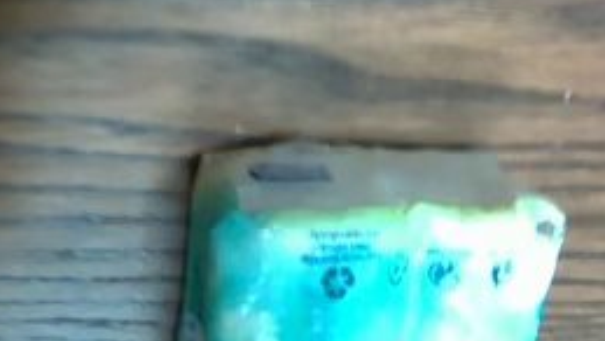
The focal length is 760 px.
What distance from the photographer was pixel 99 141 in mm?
115

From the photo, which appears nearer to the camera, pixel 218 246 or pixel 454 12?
pixel 218 246

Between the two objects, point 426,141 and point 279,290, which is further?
point 426,141

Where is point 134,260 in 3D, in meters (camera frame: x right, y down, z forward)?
(-0.028, 0.015, 0.125)

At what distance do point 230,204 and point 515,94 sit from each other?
0.057 metres

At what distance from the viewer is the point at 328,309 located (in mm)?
109

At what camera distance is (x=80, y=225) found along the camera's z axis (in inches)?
4.68

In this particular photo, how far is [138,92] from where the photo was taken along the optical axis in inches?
4.50

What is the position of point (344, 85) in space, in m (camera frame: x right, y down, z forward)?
(0.006, -0.014, 0.126)

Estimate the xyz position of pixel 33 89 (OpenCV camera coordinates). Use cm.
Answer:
(-4.0, -1.2, 10.8)

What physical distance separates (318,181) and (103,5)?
0.040 meters

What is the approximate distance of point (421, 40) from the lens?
0.127m

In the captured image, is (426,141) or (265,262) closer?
(265,262)

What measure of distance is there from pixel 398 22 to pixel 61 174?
0.190ft

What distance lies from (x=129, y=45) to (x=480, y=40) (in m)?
0.057

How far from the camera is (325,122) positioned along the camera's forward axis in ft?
0.417

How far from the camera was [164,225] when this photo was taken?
0.407ft

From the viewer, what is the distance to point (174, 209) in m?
0.124

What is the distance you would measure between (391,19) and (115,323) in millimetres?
68

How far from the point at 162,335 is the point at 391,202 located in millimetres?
49

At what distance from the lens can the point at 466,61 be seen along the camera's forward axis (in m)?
0.131
